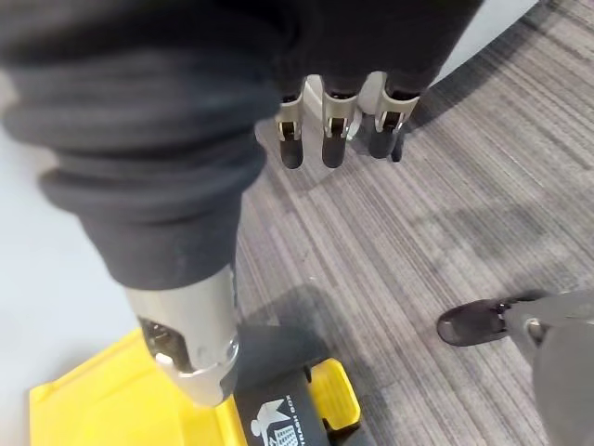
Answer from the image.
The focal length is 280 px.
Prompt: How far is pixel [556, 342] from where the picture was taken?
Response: Pixel [556, 342] sits about 0.27 meters away.

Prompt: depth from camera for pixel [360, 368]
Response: Depth: 0.59 meters.

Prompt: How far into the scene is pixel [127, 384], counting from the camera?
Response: Maybe 0.31 meters.

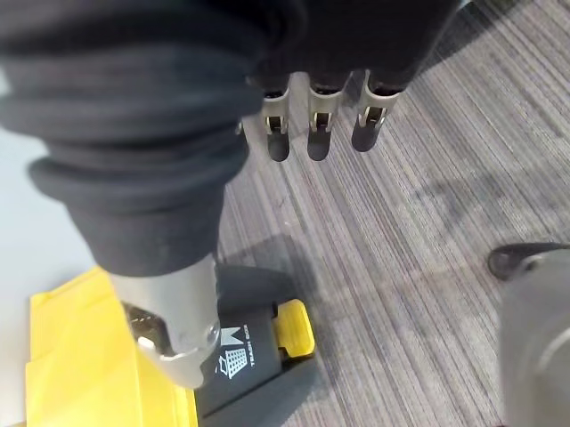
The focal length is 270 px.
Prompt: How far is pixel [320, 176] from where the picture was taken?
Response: Pixel [320, 176] sits about 0.70 meters away.

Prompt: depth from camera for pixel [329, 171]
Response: Depth: 0.69 meters.

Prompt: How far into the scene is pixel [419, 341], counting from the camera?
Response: Maybe 0.53 meters.

